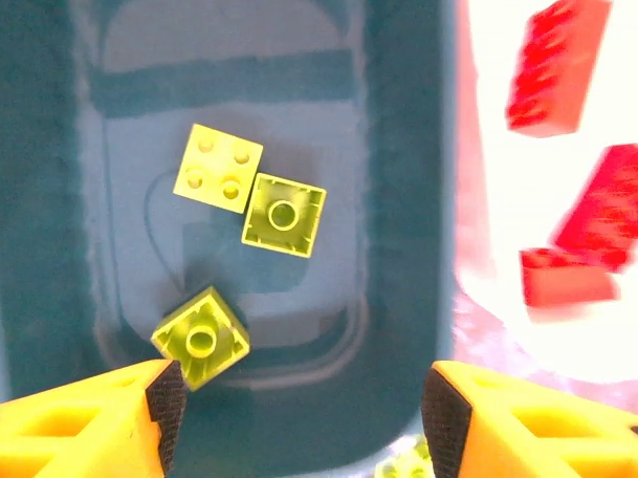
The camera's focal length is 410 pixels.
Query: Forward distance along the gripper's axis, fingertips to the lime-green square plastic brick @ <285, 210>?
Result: 4.0 inches from the fingertips.
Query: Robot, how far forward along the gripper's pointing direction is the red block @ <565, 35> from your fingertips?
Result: 5.6 inches more.
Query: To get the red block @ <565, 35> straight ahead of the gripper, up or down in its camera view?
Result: Needs to go up.
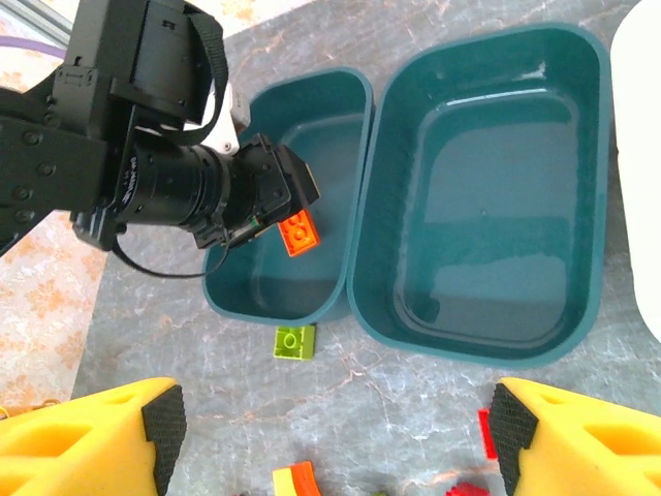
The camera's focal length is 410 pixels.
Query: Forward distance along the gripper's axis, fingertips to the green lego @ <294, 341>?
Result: 9.4 inches from the fingertips.
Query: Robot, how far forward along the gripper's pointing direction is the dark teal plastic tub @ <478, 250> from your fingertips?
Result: 8.8 inches more.
